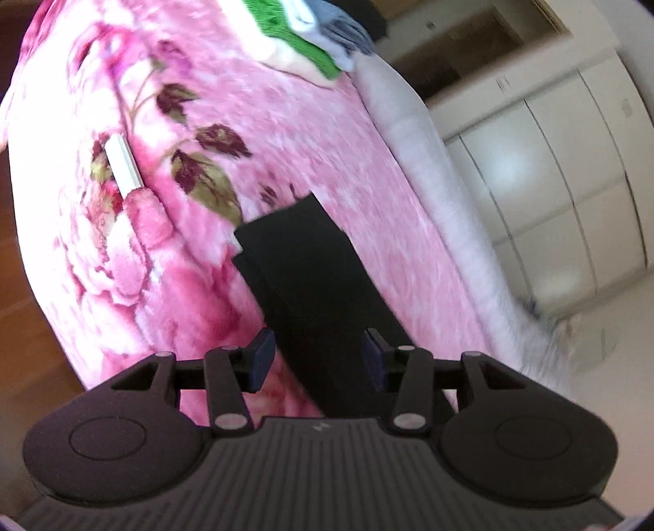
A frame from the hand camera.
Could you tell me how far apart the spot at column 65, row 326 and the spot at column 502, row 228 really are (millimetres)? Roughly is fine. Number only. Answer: 2515
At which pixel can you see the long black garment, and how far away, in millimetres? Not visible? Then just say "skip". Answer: column 310, row 278, 254 millimeters
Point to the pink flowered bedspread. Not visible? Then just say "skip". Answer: column 171, row 244
